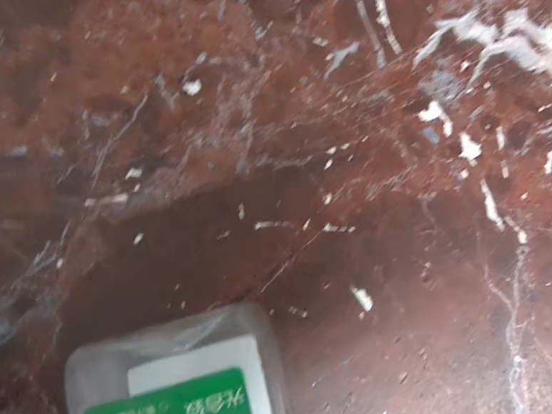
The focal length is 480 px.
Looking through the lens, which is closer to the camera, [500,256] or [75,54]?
[500,256]

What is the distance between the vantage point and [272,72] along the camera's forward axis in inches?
8.79

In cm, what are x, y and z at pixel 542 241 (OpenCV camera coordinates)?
(12.7, 1.5, 20.6)

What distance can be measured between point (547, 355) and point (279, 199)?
0.14 meters

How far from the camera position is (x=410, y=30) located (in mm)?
221

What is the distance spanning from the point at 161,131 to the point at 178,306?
70mm

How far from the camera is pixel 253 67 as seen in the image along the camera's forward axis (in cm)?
22.4

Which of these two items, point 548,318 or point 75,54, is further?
point 75,54

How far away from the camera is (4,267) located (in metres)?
0.22

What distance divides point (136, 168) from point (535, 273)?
184 millimetres

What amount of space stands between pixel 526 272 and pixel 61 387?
0.20m

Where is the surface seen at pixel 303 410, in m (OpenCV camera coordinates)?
(0.013, 0.082, 0.206)

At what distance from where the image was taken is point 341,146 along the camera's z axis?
0.22 meters

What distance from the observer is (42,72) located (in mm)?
229

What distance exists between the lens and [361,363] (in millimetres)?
206

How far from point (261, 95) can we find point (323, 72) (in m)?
0.03

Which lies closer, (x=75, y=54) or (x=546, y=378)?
(x=546, y=378)

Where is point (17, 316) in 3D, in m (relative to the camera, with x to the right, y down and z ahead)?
(-0.098, 0.041, 0.219)

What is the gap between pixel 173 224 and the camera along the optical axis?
21.9 centimetres

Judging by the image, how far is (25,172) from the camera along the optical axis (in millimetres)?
225
